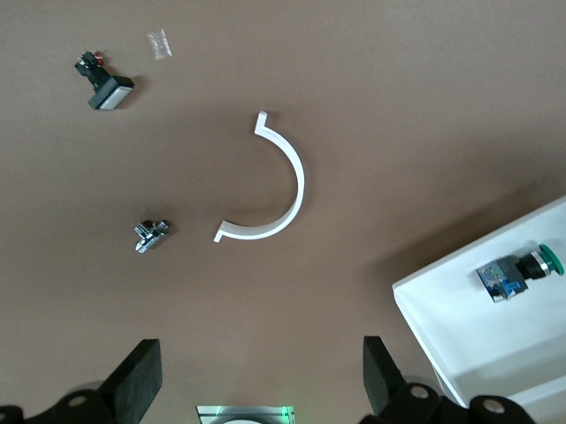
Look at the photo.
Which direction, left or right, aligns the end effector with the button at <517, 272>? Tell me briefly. Right, as far as I can tell.
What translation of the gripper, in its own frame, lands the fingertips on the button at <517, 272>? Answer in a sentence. Shift 31.3 cm to the right, 3.6 cm down and 27.8 cm forward.
